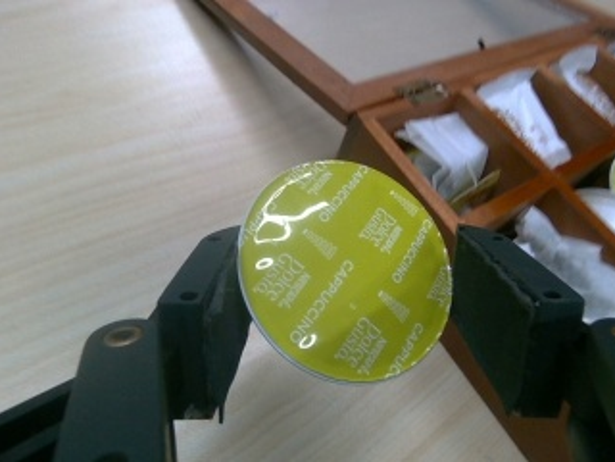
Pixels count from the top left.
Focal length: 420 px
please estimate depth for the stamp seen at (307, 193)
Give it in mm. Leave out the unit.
not found
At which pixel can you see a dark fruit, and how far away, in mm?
no dark fruit visible
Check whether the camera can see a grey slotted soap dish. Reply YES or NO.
NO
